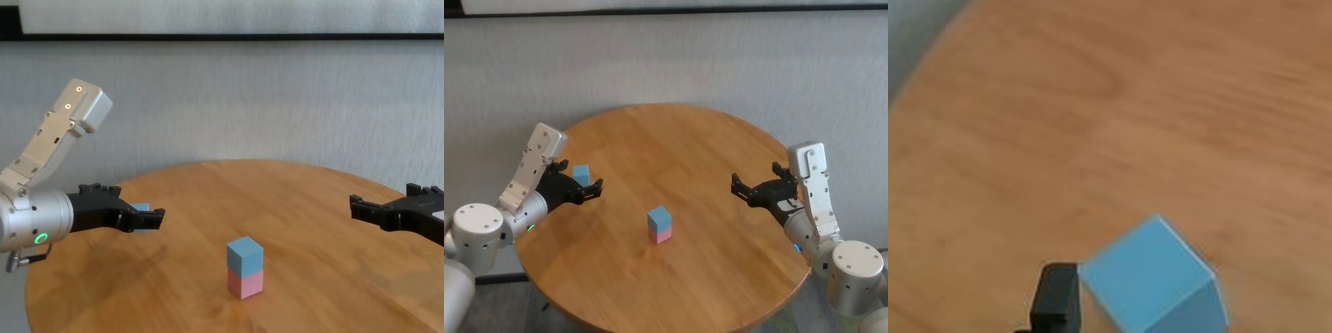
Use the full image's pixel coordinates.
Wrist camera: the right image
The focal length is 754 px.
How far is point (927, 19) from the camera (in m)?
0.424
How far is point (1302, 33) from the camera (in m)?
0.319
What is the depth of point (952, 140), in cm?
31.2
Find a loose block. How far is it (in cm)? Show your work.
Position in the image: (1154, 295)
Opposite edges: (1116, 326), (1206, 264)
Span in the image = √((1206 − 1116)² + (326 − 264)²) = 109 px
True span ≈ 3.0 cm
Depth = focal length × true span / span in the image = 754 × 3.0 / 109 = 20.8 cm
